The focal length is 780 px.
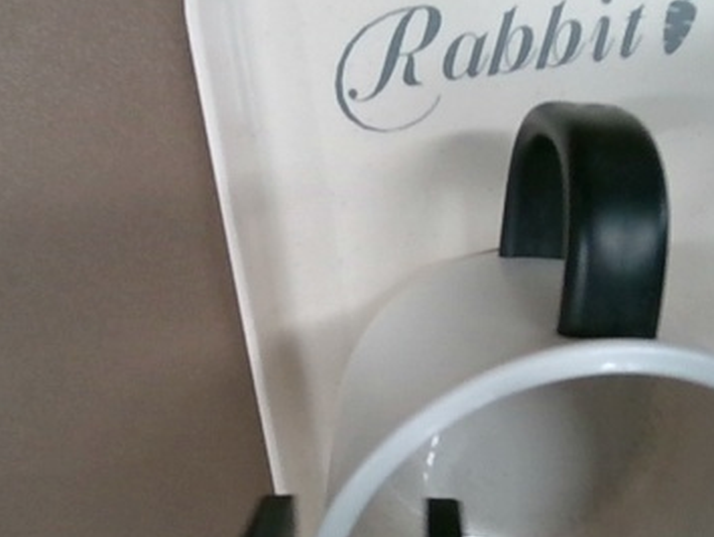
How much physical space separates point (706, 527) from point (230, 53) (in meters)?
0.15

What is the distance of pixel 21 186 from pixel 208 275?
49 millimetres

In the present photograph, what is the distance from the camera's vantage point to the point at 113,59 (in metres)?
0.19

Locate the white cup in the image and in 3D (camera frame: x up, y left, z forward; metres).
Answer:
(602, 531), at (-0.070, -0.065, 0.202)

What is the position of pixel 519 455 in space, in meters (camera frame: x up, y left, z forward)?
(-0.049, -0.042, 0.201)

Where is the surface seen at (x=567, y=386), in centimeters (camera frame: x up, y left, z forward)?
(-3.0, -5.4, 19.6)

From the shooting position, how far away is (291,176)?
187 mm

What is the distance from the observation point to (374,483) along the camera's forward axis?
10.8 cm

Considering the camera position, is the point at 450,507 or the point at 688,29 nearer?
the point at 450,507

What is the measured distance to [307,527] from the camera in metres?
0.20

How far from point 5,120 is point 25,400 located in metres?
0.07

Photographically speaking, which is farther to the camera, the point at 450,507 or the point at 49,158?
the point at 49,158

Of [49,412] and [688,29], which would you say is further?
[49,412]

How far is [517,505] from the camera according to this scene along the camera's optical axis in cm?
20.5

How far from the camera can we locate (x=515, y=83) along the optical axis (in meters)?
0.18

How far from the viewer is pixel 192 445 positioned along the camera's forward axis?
0.21 metres

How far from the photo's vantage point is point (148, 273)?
198 mm
